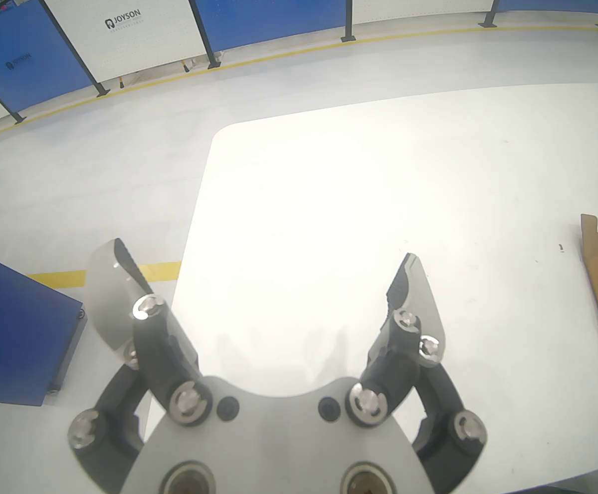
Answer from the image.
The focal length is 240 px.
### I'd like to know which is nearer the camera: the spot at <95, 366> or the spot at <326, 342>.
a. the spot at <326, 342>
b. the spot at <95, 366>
a. the spot at <326, 342>

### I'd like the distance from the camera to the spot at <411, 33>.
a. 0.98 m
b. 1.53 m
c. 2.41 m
c. 2.41 m

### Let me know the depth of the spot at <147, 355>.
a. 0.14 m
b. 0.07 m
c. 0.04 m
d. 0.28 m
b. 0.07 m

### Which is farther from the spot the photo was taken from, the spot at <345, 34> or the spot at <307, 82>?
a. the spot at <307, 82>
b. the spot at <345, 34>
b. the spot at <345, 34>

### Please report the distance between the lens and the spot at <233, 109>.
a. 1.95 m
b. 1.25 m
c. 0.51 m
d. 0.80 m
a. 1.95 m

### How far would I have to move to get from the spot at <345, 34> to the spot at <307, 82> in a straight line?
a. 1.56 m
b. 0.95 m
b. 0.95 m

